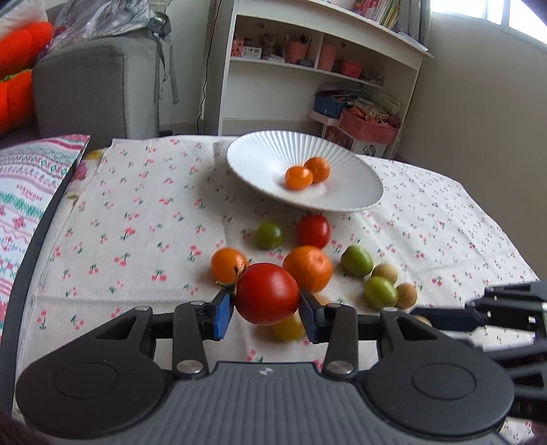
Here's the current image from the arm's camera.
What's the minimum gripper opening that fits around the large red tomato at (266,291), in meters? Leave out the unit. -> 0.034
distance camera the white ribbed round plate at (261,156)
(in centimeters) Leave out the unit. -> 34.7
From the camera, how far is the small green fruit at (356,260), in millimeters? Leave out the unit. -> 233
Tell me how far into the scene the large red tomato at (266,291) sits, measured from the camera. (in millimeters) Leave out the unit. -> 129
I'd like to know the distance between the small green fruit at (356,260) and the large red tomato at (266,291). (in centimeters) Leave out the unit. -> 13.5
